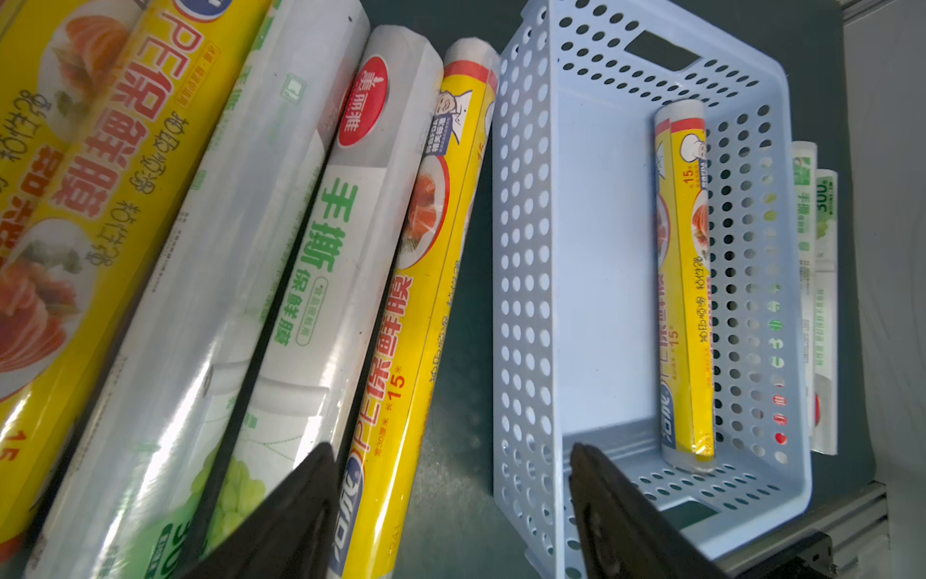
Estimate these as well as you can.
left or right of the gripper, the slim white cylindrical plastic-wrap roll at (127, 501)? I'd say left.
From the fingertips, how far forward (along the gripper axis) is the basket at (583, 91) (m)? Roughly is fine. Around 0.26 m forward.
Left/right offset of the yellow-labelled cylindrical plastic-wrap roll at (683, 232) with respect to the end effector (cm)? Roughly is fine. I'd say 20 cm to the right.
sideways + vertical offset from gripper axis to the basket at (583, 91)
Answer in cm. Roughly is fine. To line the gripper up with the basket at (583, 91) in its own frame, it should move 11 cm to the right and 10 cm up.
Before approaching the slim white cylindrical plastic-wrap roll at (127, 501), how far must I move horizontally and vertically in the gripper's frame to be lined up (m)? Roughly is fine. Shift 0.13 m to the left and 0.04 m down.
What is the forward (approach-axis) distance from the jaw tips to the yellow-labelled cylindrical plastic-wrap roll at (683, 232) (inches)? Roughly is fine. I'd say 8 in.
